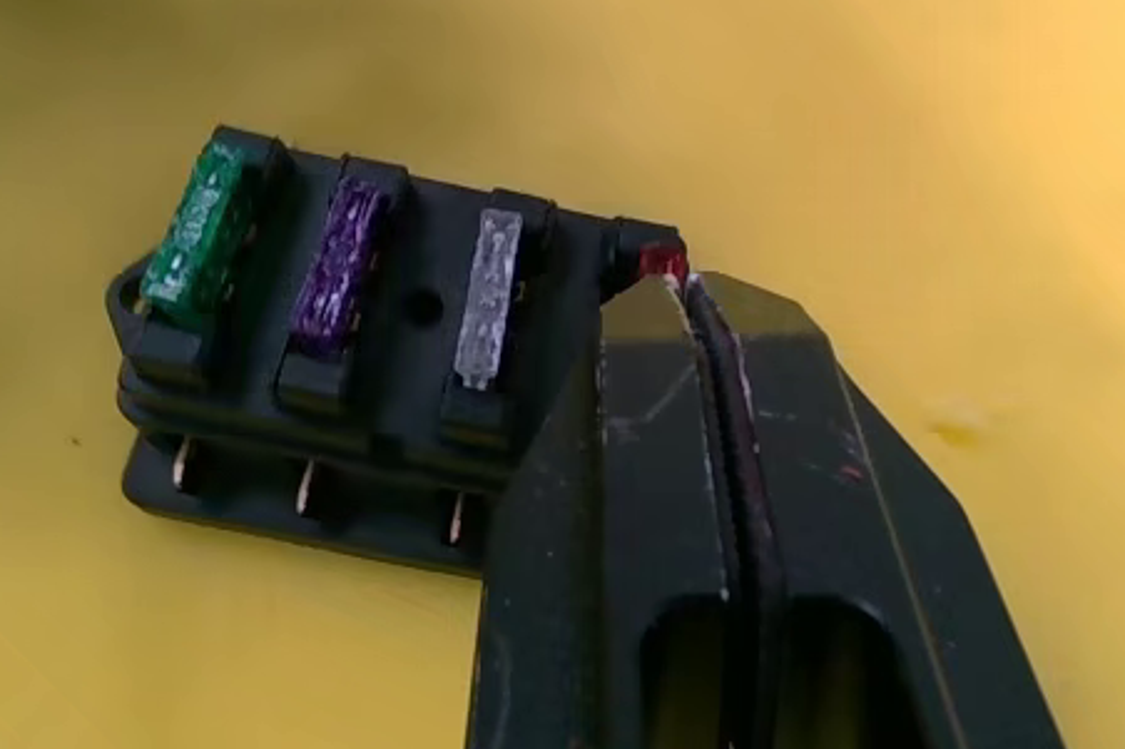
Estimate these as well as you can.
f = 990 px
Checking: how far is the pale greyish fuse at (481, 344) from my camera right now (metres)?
It's about 0.117 metres away.
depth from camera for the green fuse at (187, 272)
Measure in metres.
Estimated at 0.115 metres.
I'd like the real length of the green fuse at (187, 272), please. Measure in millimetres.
22 millimetres or so.
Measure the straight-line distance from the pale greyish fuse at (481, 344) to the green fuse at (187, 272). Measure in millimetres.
Somewhere around 35 millimetres.
